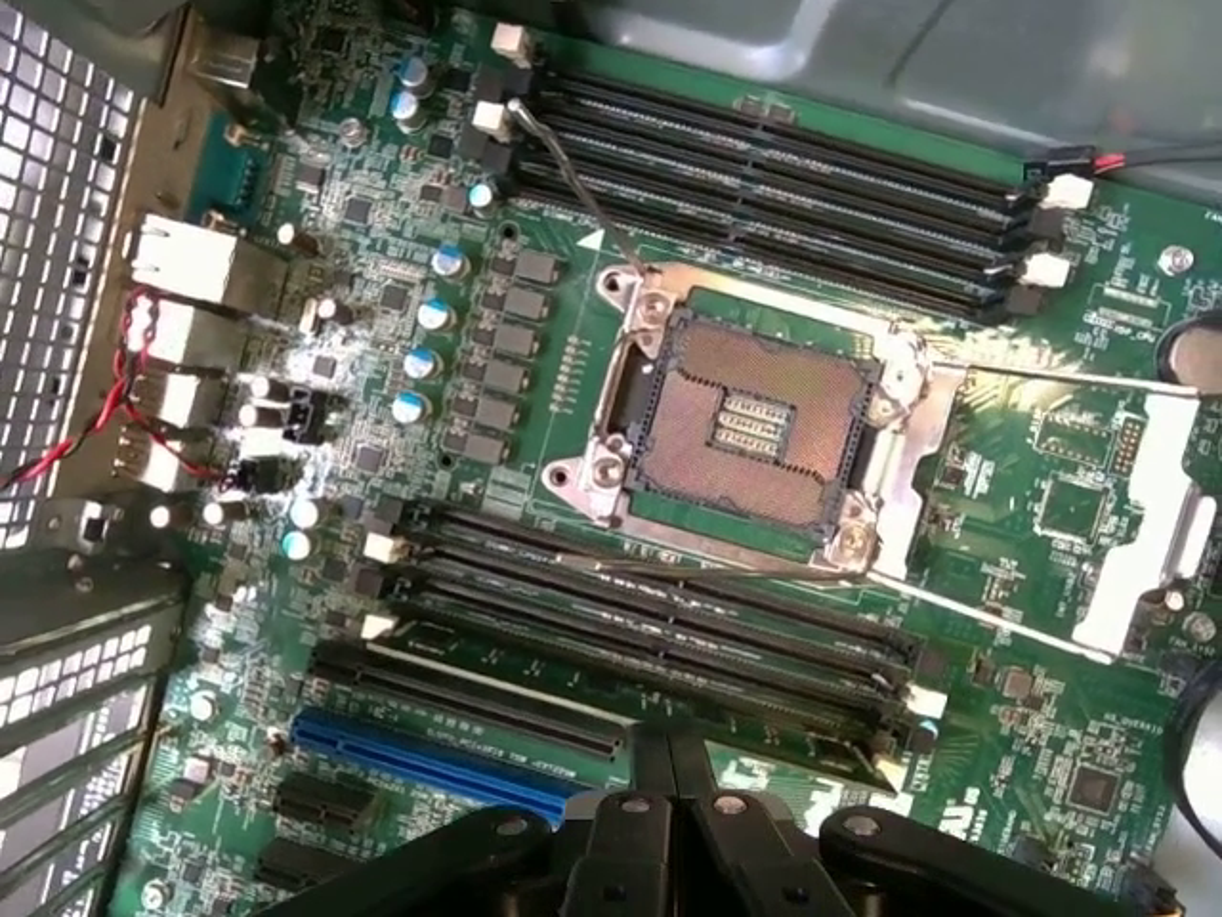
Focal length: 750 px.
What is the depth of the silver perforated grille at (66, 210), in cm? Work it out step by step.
Physical size ≈ 8.2 cm
Edge pixels: (66, 46), (66, 421)
Apparent size = 421 - 46 = 375 px
Depth = focal length · physical size / apparent size = 750 · 8.2 / 375 = 16.4 cm
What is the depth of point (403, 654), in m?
0.18
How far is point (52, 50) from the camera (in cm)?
15.1
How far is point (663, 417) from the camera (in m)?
0.21
